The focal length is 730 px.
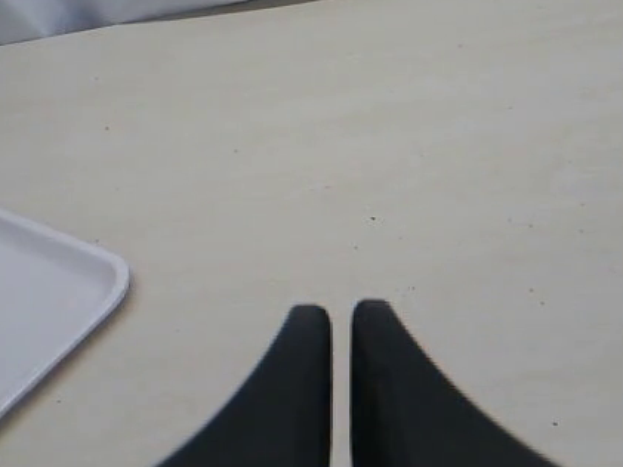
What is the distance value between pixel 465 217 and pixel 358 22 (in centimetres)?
27.6

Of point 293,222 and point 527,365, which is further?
point 293,222

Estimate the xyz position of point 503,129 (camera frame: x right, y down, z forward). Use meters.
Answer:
(0.119, -0.065, 0.448)

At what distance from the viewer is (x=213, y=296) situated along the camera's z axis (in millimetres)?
388

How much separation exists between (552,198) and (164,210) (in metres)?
0.230

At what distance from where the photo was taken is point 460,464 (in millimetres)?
70

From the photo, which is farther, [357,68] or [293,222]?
[357,68]

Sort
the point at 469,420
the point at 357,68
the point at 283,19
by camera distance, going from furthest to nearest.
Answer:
the point at 283,19 > the point at 357,68 > the point at 469,420

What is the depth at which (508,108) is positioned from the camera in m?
0.464

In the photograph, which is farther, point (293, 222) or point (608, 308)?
point (293, 222)

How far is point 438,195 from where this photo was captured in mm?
412

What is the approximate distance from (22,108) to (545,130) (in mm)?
422

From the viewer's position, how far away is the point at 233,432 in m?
0.079

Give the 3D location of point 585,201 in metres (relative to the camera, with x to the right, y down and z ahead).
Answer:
(0.143, -0.017, 0.383)

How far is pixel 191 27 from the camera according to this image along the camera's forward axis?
0.673 metres

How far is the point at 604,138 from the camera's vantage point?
0.420 m

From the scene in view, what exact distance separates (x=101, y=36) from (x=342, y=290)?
0.454 metres

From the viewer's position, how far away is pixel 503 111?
18.18 inches

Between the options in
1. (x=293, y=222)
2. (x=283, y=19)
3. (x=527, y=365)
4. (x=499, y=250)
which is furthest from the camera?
(x=283, y=19)

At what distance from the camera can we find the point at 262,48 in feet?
1.995

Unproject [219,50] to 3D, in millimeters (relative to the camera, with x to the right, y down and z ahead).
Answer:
(-79, -157, 620)

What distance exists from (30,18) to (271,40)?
0.853 ft

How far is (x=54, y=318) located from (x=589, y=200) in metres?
0.293
